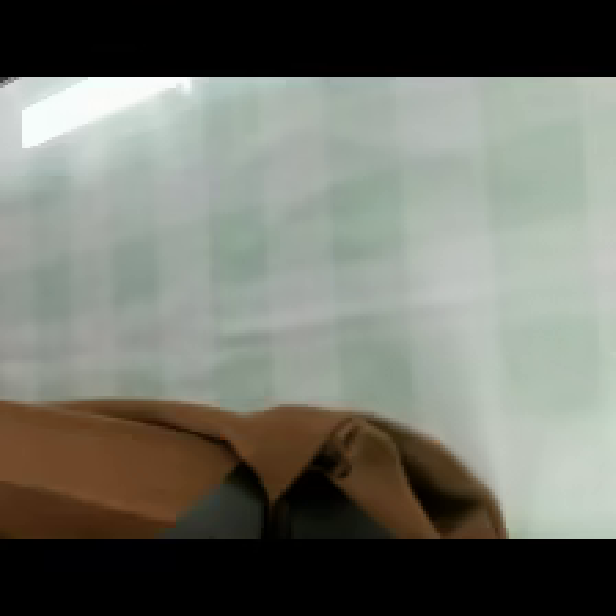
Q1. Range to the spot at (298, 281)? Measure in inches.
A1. 13.1 in

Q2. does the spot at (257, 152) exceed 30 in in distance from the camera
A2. No

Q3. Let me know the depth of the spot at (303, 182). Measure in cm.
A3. 33.3 cm

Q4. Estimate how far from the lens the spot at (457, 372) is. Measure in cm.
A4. 28.8 cm

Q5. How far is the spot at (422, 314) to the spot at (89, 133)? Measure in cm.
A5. 26.1 cm

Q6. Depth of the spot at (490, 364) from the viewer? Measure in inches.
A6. 11.1 in

